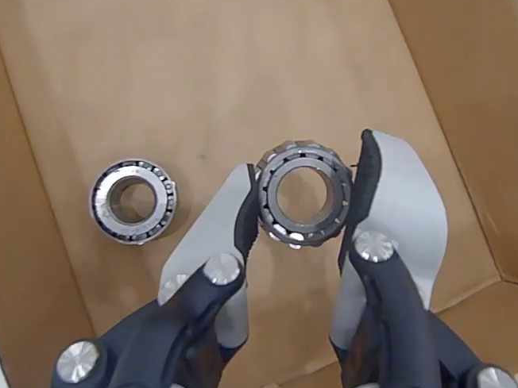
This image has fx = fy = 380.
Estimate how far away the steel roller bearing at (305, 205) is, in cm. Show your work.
True size ≈ 3.4 cm
Edges: (299, 141), (309, 247)
Apparent size = √((309 − 299)² + (247 − 141)²) = 106 px
Depth = focal length × true size / apparent size = 380 × 3.4 / 106 = 12.2 cm
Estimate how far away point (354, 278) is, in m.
0.086
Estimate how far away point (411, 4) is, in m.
0.186
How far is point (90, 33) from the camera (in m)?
0.186
